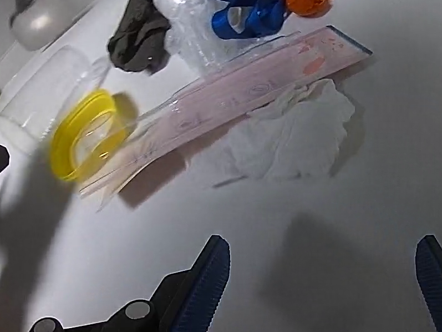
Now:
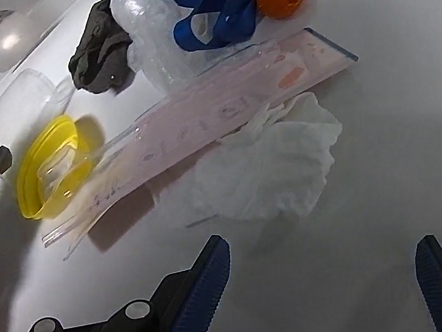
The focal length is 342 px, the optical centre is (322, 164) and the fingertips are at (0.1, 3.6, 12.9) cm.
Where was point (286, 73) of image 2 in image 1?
[309, 62]
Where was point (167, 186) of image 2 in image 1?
[199, 151]
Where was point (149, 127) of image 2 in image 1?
[184, 102]
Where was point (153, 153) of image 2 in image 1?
[189, 121]
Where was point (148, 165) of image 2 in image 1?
[183, 132]
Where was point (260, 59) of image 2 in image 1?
[286, 49]
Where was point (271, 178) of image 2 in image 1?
[292, 145]
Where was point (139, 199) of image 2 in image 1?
[172, 162]
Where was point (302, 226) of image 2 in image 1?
[316, 186]
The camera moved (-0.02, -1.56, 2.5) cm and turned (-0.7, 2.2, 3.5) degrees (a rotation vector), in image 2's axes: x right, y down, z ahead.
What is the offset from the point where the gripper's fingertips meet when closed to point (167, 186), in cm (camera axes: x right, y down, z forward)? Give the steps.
Same point in image 1: (199, 151)
Lens distortion: noticeable, but triangulation still works here
Without the rotation = (199, 151) rotated by (0.7, -2.2, -3.5) degrees = (183, 155)
Parallax in y = 155 - 186 = -31 px
Pixels from centre = 155 - 164 = -9 px
Depth = (focal length * move down - pixels from centre * move ahead) / parallax = (342 * (-1.56) - (-9) * 2.5) / (-31) = (-533.52 - (-22.5)) / (-31) = -511.02 / (-31) = 16.5 cm
Right of the camera ≈ -8.0 cm
Down from the camera ≈ 1.1 cm
From the fingertips = (right, down, depth) - fingertips = (-8.0, 1.1, 16.5) - (0.1, 3.6, 12.9) = (-8.1, -2.5, 3.6) cm
Would closing now pinch that exact spot? no
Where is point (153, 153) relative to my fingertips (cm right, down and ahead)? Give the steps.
Same point in image 1: (189, 121)
Lens distortion: noticeable, but triangulation still works here
Without the rotation = (189, 121) rotated by (0.7, -2.2, -3.5) degrees = (171, 125)
Parallax in y = 125 - 153 = -28 px
Pixels from centre = 125 - 164 = -39 px
Depth = (focal length * move down - pixels from centre * move ahead) / parallax = (342 * (-1.56) - (-39) * 2.5) / (-28) = (-533.52 - (-97.5)) / (-28) = -436.02 / (-28) = 15.6 cm
Right of the camera ≈ -8.4 cm
Down from the camera ≈ -0.5 cm
From the fingertips = (right, down, depth) - fingertips = (-8.4, -0.5, 15.6) - (0.1, 3.6, 12.9) = (-8.5, -4.1, 2.7) cm
Would closing now pinch that exact spot? no
